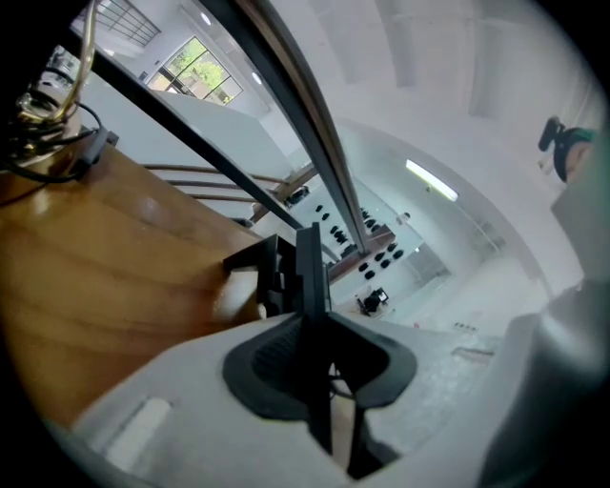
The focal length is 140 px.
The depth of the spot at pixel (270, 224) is 3.1 metres.
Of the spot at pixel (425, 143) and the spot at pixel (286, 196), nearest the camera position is the spot at pixel (425, 143).
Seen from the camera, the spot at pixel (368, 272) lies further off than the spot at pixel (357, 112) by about 1.1 metres.
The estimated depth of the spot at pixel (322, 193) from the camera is 4.1 metres.
